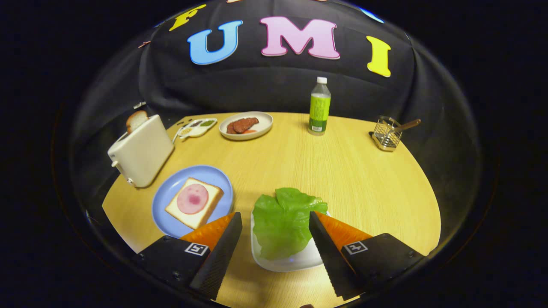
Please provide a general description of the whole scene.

A tabletop is set with food and kitchen items, including a slice of bread with a round pink topping on a blue plate, green leaves on a white dish, a toaster and a bottle. A dark curtain-like backdrop with large colourful letters hangs behind the table. Two gripper fingers with orange sections and square markers are visible in the foreground.

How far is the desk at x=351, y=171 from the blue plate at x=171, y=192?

The distance of the desk at x=351, y=171 from the blue plate at x=171, y=192 is about 43.3cm.

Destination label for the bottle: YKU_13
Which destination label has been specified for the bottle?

The specified destination label for the bottle is YKU_13.

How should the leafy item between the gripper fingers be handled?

Gently, without crushing the leaves.

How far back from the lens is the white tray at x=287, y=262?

The distance from the camera to the white tray at x=287, y=262 is 15.4cm.

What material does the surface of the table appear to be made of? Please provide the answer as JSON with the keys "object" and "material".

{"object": "table", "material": "wood or wood-effect laminate"}

